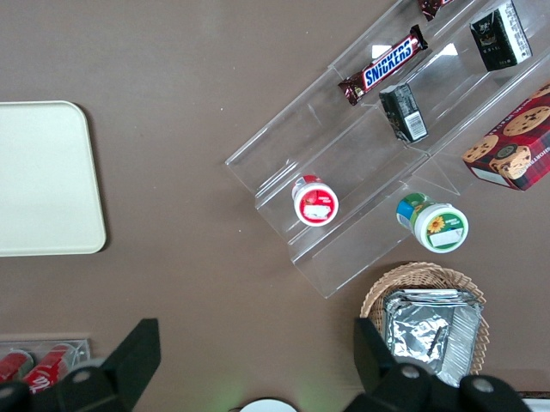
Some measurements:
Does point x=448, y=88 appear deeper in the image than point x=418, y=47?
yes
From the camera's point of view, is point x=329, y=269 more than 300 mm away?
yes
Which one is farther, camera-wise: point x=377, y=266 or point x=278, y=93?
point x=377, y=266
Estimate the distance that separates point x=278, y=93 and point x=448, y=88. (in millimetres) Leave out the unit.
272
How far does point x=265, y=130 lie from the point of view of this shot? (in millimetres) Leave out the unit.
558
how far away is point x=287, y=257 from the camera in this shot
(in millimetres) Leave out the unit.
624
